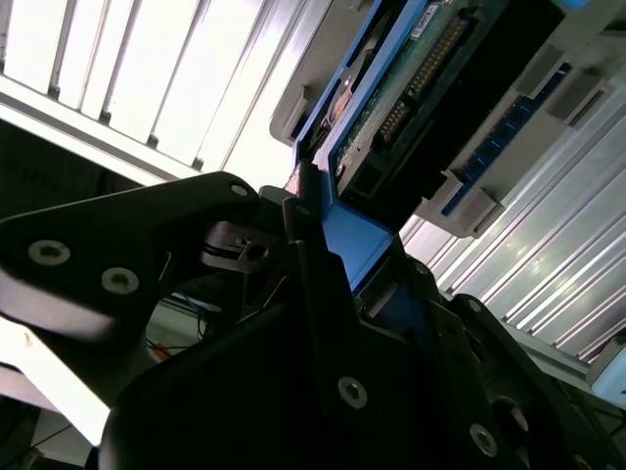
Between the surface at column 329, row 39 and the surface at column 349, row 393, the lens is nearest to the surface at column 349, row 393.
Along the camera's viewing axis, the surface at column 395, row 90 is 11.9 cm out.
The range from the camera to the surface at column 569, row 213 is 35.3 cm.
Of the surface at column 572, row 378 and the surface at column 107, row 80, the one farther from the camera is the surface at column 572, row 378.
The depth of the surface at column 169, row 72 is 29.0 cm.
